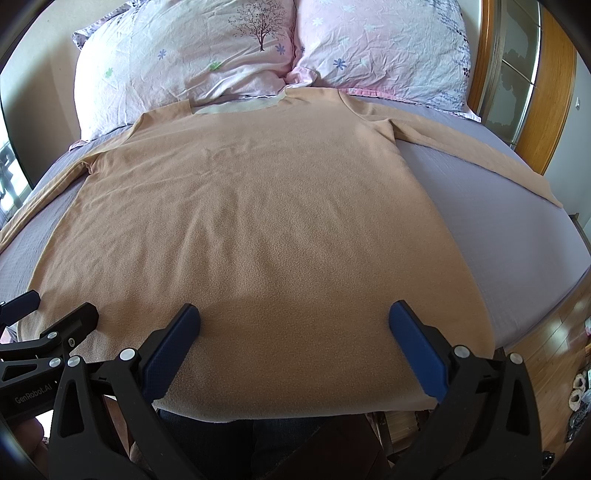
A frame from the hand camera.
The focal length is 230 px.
Who's farther from the camera here, pixel column 420, row 275 or pixel column 111, row 181?
Answer:
Pixel column 111, row 181 is further away.
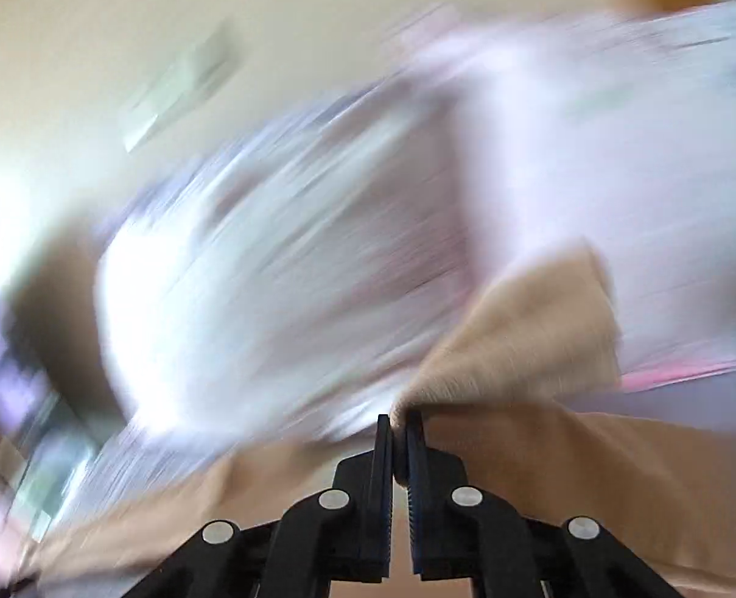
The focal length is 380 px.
Who's farther from the camera here, pixel column 473, row 522 or pixel column 358, row 364?
Answer:
Pixel column 358, row 364 is further away.
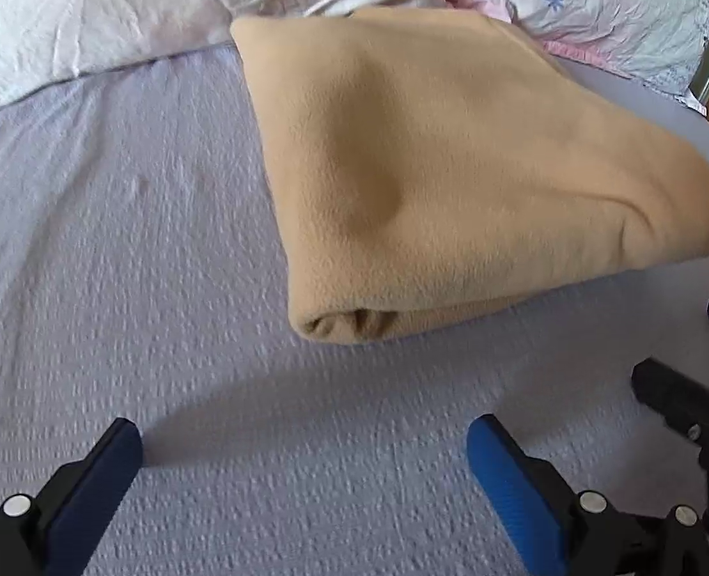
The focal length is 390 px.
Who's farther from the camera here, pixel column 211, row 390 or pixel column 502, row 152?
Answer:
Pixel column 502, row 152 is further away.
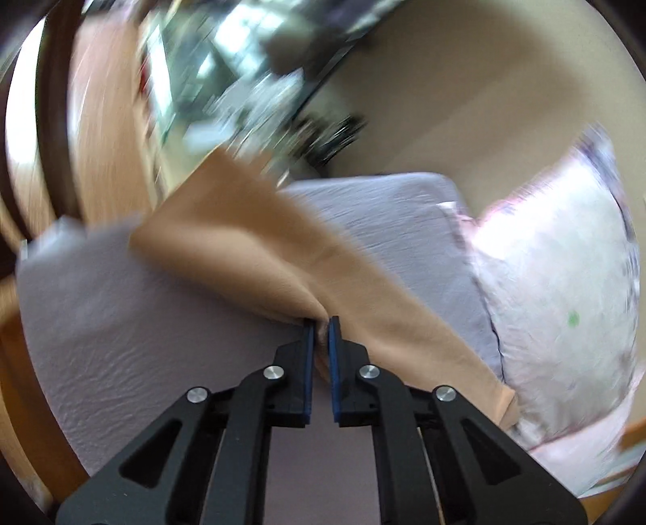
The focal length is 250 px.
Who's farther from the camera here, pixel column 340, row 198 or pixel column 281, row 364?
Answer:
Pixel column 340, row 198 is further away.
